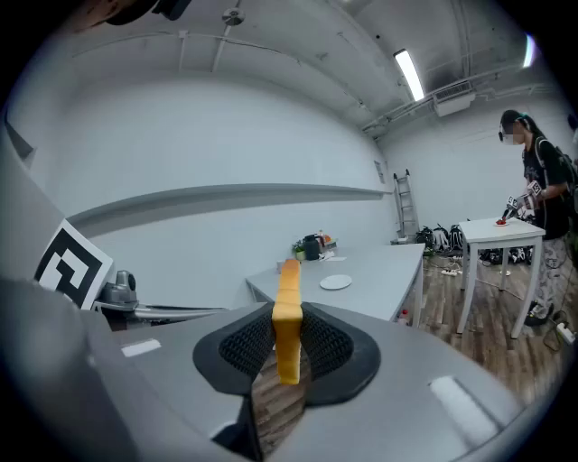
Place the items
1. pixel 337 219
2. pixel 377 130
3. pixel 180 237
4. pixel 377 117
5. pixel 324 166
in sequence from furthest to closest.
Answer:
pixel 377 130 → pixel 377 117 → pixel 337 219 → pixel 324 166 → pixel 180 237

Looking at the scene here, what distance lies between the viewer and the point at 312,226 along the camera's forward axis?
1.427 metres

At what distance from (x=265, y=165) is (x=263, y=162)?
0.108 feet

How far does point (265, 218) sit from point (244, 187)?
1.063ft

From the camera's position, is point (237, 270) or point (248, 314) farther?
point (237, 270)

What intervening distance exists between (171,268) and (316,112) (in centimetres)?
243.4

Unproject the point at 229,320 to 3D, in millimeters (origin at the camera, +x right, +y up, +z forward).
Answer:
(-37, -55, 72)

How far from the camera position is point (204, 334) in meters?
0.054

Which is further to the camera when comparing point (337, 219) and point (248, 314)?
point (337, 219)

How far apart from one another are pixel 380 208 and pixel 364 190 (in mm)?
679

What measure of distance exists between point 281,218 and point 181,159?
0.949 m

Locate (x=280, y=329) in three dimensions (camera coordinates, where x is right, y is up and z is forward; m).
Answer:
(-0.007, -0.074, 0.090)

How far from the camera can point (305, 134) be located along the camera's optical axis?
4.495ft

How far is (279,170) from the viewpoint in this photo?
1143 mm

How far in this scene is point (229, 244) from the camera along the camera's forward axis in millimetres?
1004

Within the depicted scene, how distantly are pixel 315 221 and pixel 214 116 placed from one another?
4.617ft

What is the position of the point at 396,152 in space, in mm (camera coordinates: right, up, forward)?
(2379, 1787, 2312)

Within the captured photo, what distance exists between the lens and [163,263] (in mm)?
740

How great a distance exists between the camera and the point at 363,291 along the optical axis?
1.545 ft

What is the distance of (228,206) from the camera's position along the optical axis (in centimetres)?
102.1

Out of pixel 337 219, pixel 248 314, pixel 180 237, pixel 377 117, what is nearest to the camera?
pixel 248 314

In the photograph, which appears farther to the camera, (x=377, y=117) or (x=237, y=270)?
(x=377, y=117)

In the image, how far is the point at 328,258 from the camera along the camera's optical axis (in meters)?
1.077
